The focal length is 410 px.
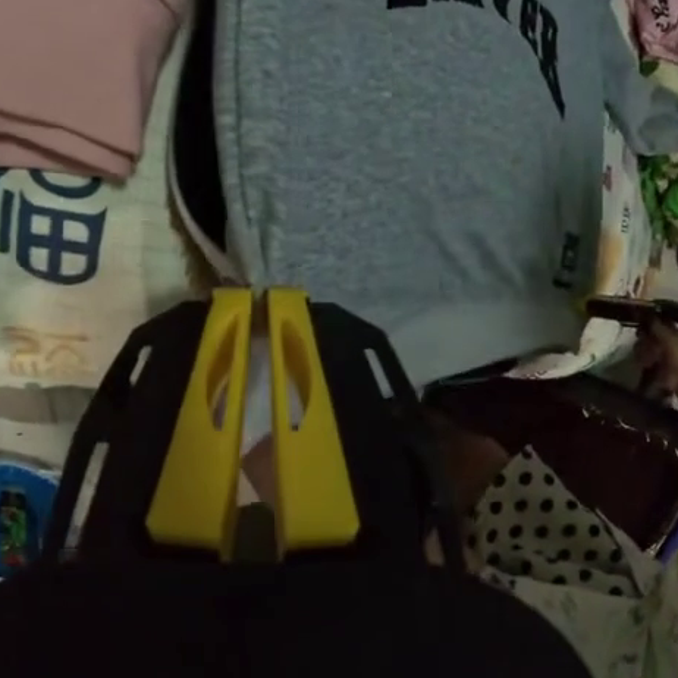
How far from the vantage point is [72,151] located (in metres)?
0.188

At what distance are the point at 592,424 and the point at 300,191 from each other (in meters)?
1.273

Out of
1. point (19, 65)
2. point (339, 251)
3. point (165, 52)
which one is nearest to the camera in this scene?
point (19, 65)

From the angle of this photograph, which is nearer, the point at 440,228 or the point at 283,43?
the point at 283,43

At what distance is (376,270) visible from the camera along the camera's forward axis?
39.5cm

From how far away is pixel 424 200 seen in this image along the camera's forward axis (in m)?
0.405

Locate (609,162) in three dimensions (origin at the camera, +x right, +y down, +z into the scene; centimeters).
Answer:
(64.6, -37.4, 80.6)

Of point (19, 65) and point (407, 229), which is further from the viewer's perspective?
point (407, 229)

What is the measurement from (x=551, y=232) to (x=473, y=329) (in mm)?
247

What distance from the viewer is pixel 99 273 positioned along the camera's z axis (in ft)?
0.835

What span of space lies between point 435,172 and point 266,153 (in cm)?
20.0

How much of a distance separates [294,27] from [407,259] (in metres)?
0.243

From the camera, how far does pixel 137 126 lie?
0.198 metres

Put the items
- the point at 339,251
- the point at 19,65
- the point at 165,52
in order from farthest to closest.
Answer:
the point at 339,251 > the point at 165,52 > the point at 19,65

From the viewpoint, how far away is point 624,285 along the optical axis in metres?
1.144

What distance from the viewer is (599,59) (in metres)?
0.653

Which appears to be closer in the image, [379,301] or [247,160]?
[247,160]

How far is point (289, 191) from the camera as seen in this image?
1.006 ft

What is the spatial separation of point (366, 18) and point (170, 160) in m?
0.222

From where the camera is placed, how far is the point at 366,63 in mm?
314

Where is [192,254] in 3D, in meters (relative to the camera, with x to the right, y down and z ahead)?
(-0.109, -0.062, 0.291)

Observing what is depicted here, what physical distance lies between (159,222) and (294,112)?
0.442 feet

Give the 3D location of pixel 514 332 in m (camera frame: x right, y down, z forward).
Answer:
(0.275, -0.005, 0.629)
